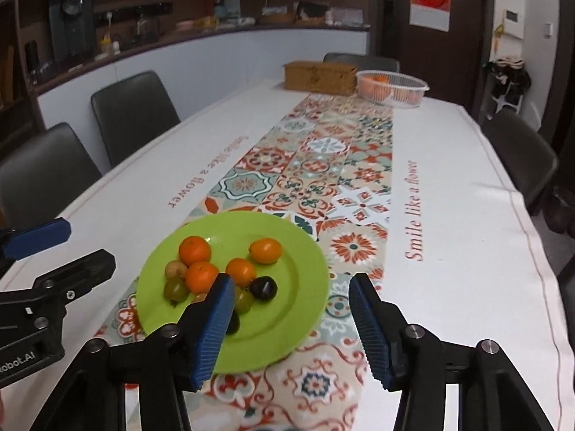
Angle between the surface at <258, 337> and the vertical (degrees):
67
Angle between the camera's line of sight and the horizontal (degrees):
41
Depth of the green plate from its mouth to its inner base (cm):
1.5
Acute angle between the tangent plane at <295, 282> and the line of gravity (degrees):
64
